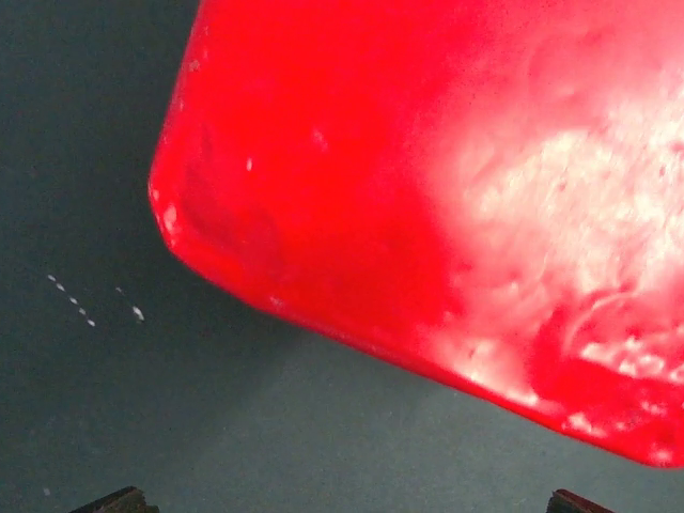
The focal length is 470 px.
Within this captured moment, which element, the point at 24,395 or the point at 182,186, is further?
the point at 24,395

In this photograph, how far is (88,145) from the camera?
213 millimetres

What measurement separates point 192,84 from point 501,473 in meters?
0.21

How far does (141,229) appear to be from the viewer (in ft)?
0.69

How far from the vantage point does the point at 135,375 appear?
204 mm

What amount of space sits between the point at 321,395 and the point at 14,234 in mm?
154

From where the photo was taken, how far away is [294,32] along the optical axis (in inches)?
4.04

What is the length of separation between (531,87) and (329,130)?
0.154 feet

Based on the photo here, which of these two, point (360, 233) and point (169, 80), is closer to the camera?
point (360, 233)

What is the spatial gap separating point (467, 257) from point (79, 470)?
0.625 ft

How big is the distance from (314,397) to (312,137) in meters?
0.14

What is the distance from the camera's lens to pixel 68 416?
0.655 ft

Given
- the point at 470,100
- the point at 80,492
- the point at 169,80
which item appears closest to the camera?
the point at 470,100

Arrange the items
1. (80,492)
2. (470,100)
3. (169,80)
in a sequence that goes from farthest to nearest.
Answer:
(169,80) → (80,492) → (470,100)

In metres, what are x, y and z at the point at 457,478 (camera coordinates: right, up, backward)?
(0.054, -0.103, -0.214)

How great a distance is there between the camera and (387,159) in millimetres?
107

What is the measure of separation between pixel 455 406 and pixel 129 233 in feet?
0.56

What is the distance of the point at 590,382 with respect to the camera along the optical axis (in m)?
0.12

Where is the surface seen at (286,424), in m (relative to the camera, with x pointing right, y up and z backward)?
(-0.025, -0.076, -0.209)

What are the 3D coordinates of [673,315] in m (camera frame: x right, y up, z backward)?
(0.083, -0.015, -0.115)

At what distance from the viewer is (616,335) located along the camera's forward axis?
115 millimetres

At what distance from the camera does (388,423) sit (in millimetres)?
213

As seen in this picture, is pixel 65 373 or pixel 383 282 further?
pixel 65 373
